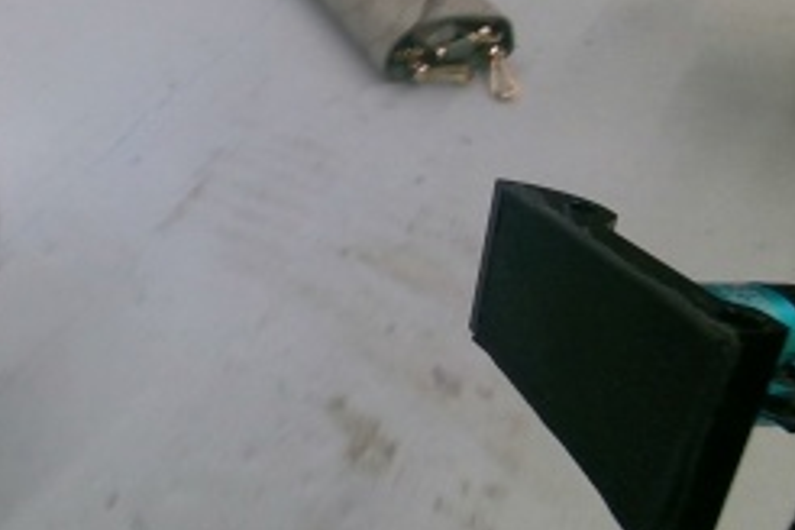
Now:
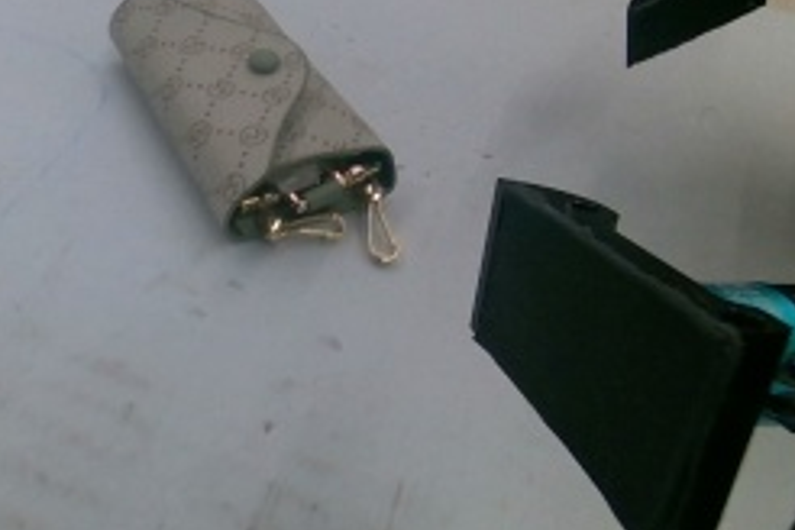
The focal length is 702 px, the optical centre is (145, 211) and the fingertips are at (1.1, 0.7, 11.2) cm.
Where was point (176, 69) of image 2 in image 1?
out of view
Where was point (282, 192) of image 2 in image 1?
[427, 46]
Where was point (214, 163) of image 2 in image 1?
[378, 19]
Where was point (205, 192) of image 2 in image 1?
[367, 46]
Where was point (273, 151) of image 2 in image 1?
[422, 11]
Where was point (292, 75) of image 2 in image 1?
out of view
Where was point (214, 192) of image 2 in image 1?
[377, 40]
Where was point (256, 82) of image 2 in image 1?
out of view
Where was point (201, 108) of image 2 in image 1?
out of view
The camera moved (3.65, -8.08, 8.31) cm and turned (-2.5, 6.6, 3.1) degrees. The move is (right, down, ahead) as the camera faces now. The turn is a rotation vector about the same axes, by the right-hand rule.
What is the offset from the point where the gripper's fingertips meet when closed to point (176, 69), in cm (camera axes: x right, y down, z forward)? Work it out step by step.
In image 1: out of view, so can't triangulate
Depth ≈ 23.1 cm
Right of the camera = (x − centre x) × depth ÷ focal length = (176 − 145) × 23.1 ÷ 702 = 1.0 cm
Down from the camera = (y − centre y) × depth ÷ focal length = (69 − 211) × 23.1 ÷ 702 = -4.7 cm
Offset = (right, down, depth) − fingertips = (1.0, -4.7, 23.1) − (1.1, 0.7, 11.2) = (-0.1, -5.4, 11.9) cm
Between the fingers? no
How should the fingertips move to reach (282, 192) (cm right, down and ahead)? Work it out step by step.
In image 1: (427, 46)
Lens distortion: small
Corrected for the turn = (427, 46) rotated by (2.5, -6.6, -3.1) degrees = (330, 8)
Shift in y = 8 − 192 = -184 px
Pixels from centre = 8 − 211 = -203 px
Depth = (focal length × move down − pixels from centre × move ahead) ÷ shift = (702 × (-8.08) − (-203) × 8.31) ÷ (-184) = (-5672.16 − (-1686.93)) ÷ (-184) = -3985.23 ÷ (-184) = 21.7 cm
Right of the camera = (x − centre x) × depth ÷ focal length = (282 − 145) × 21.7 ÷ 702 = 4.2 cm
Down from the camera = (y − centre y) × depth ÷ focal length = (192 − 211) × 21.7 ÷ 702 = -0.6 cm
Offset = (right, down, depth) − fingertips = (4.2, -0.6, 21.7) − (1.1, 0.7, 11.2) = (3.1, -1.3, 10.5) cm
Between the fingers? no
